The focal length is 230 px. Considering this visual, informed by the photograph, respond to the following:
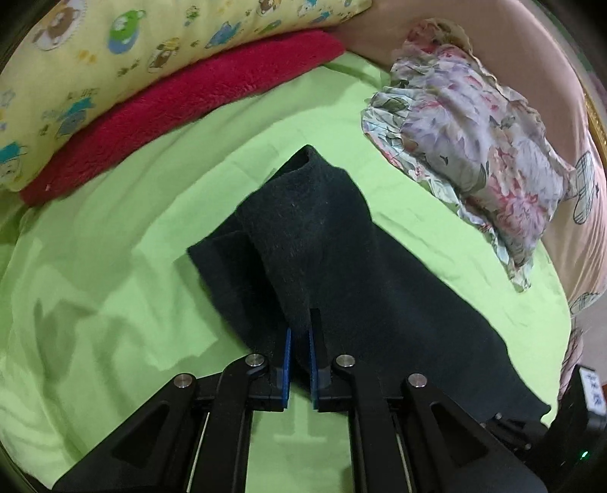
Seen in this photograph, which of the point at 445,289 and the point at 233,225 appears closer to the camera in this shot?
the point at 233,225

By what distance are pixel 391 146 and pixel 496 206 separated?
7.58 inches

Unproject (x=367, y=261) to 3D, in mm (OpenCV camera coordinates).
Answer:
(50, 5, 165)

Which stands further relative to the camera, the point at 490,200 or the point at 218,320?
the point at 490,200

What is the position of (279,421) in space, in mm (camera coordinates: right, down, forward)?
(-12, 110, 126)

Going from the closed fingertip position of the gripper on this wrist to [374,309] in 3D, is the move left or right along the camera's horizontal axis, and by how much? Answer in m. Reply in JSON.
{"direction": "right", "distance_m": 0.055}

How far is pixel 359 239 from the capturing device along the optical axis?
0.538 ft

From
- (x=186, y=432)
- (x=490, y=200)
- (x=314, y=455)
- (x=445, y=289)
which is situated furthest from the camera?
(x=490, y=200)

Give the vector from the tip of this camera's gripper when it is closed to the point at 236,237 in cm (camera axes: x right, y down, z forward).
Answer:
(-3.5, -4.5, 0.1)

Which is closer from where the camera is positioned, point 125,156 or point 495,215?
point 125,156

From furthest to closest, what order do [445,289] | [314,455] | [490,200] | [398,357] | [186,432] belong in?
[490,200], [445,289], [398,357], [314,455], [186,432]

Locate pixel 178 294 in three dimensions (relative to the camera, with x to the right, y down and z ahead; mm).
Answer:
(-76, 25, 134)

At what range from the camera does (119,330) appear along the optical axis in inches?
4.27

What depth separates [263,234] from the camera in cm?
12.4

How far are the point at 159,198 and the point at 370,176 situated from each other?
204 millimetres

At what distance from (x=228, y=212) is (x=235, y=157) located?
0.049 metres

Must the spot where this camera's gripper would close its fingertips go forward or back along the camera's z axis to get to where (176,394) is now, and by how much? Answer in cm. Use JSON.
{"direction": "back", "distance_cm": 7.1}

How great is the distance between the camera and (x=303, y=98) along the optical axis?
0.791 feet

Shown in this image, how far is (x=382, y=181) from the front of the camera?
238mm

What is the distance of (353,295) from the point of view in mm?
155

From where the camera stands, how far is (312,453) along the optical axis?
122 millimetres

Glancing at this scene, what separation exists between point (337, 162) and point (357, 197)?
0.073m

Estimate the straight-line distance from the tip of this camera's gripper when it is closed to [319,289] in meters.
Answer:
0.023

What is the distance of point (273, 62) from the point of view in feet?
0.669

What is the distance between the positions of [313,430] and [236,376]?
0.345 feet

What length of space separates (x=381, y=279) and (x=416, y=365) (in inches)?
3.28

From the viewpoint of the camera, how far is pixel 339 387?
0.072 m
